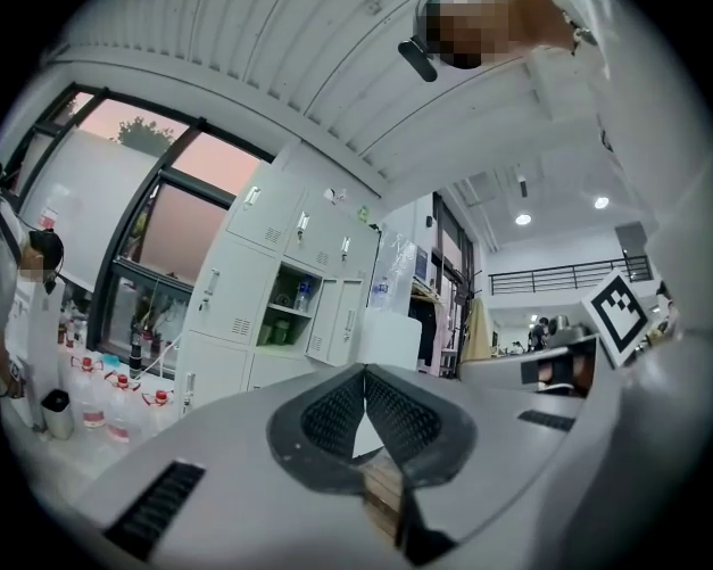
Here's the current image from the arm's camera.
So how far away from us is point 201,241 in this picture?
About 109.3 cm
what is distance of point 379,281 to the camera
About 116.1 cm
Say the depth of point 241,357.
About 63.8 cm
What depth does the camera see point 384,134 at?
About 134.3 cm
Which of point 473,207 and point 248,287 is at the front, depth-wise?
Point 248,287
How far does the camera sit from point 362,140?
About 145.3 cm
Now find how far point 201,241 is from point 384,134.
About 191.7 cm
